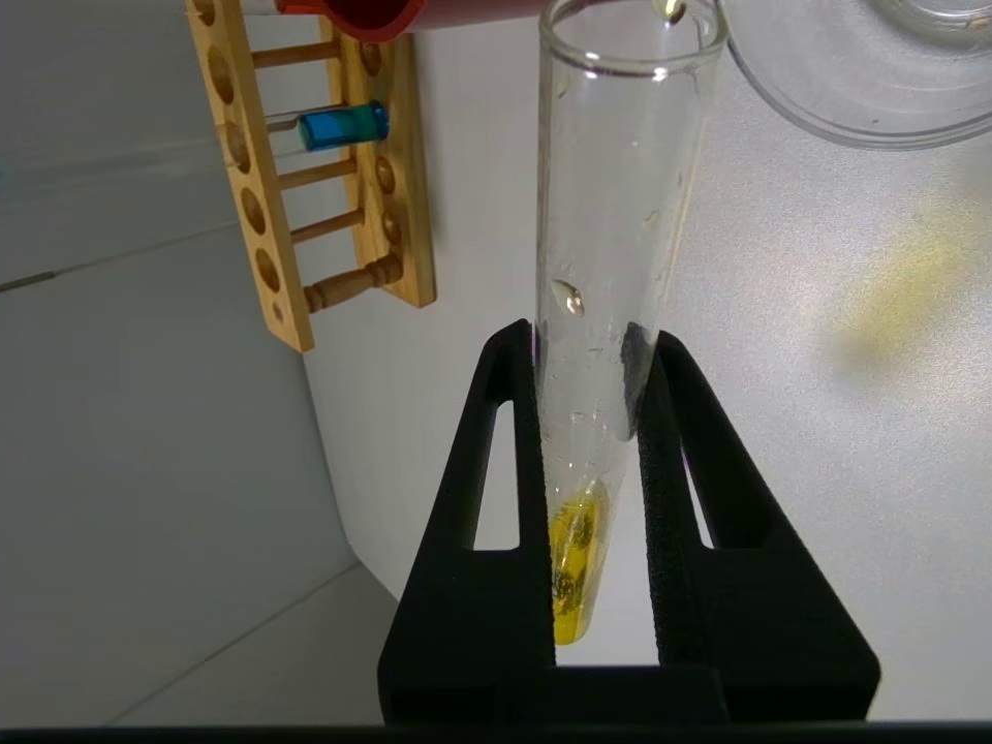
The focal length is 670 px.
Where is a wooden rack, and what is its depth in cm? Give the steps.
Pixel: (372, 68)
Edge pixels: (229, 179), (421, 131)
Size in the image = √((421 − 229)² + (179 − 131)²) = 198 px
Actual size ≈ 9.4 cm
Distance from the camera = focal length × actual size / size in the image = 670 × 9.4 / 198 = 31.8 cm
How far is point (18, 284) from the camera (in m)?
0.442
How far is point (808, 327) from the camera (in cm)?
22.3
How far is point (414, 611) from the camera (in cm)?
7.5
